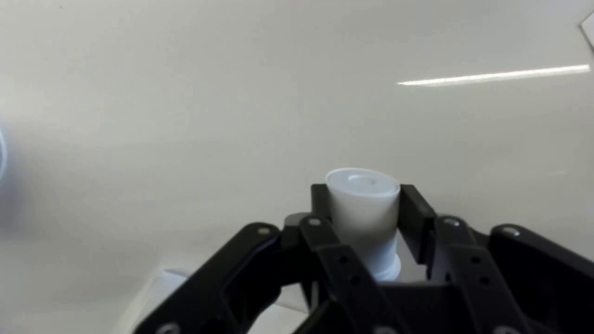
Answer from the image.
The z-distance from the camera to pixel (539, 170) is 32 centimeters.
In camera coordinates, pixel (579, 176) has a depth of 33 centimeters.
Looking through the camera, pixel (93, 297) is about 29 centimeters away.
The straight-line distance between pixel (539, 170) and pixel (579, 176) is 5 centimeters.
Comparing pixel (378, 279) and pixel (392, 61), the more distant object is pixel (392, 61).
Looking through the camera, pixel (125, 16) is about 24 centimeters away.
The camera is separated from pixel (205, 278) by 10 centimeters.
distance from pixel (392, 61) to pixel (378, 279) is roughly 18 centimeters
